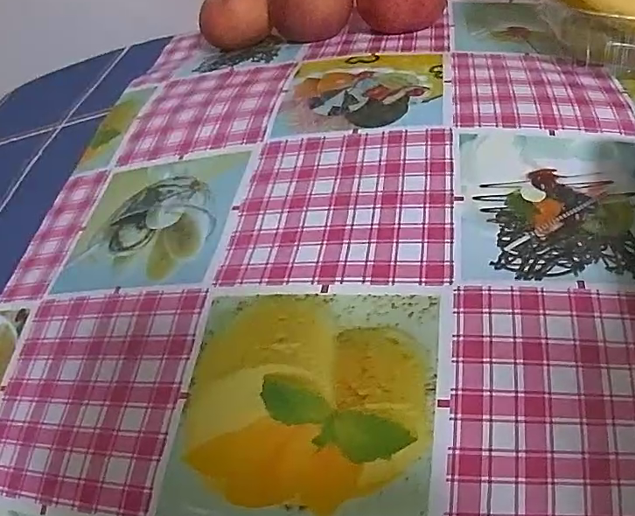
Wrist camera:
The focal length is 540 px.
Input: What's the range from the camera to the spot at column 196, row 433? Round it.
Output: 9 inches
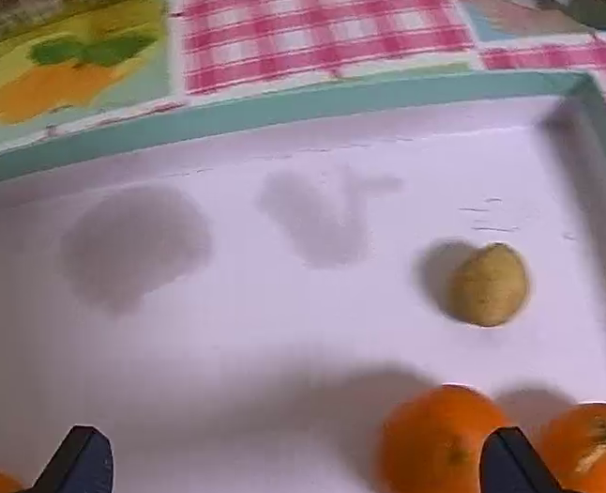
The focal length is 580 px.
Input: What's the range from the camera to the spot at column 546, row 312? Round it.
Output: 7 inches
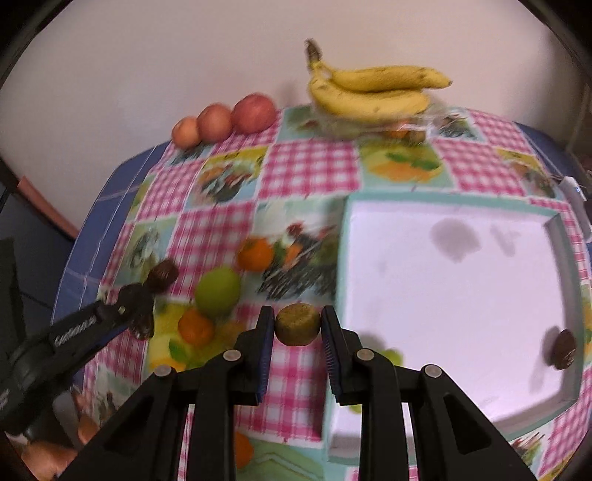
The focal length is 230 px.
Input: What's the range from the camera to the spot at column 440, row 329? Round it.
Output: 6 inches
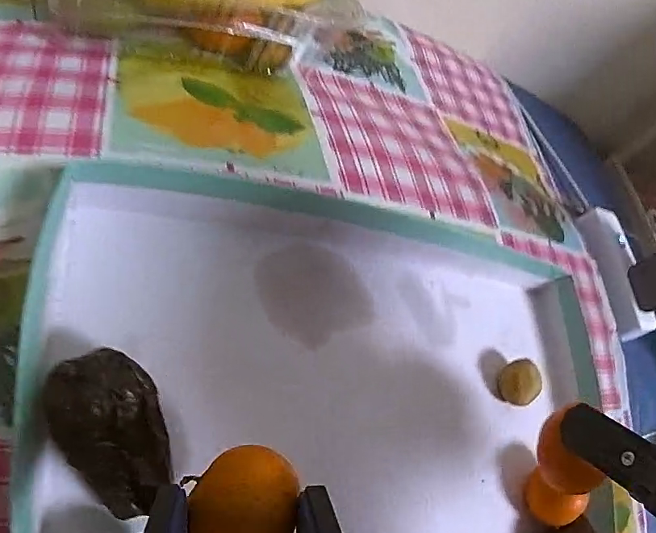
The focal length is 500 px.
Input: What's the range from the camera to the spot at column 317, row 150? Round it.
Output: 11 inches
